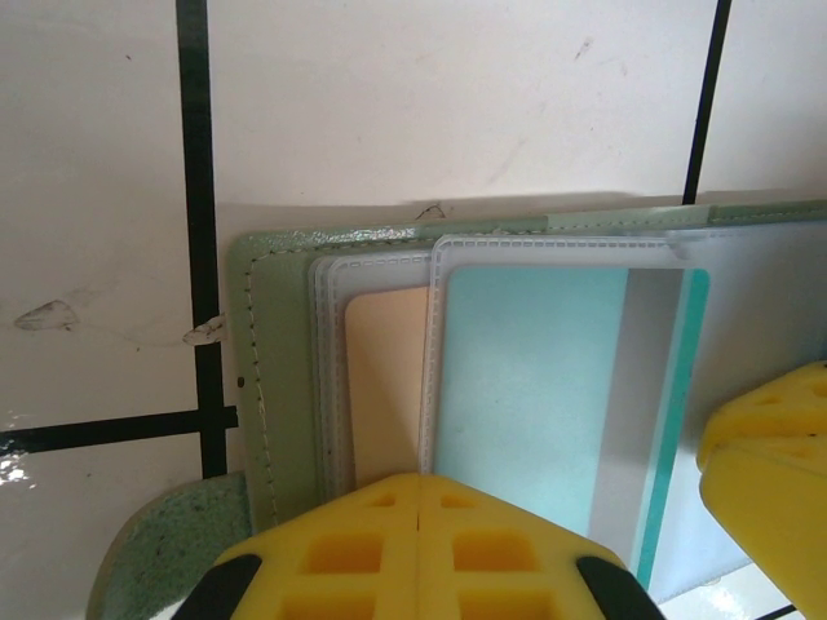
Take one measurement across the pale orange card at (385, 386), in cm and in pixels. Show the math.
Physical span ≈ 1.3 cm
Edges: (349, 386), (420, 386)
Span in the image = 420 − 349 = 71 px
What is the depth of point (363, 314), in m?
0.082
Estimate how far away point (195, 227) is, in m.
0.075
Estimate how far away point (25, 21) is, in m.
0.062
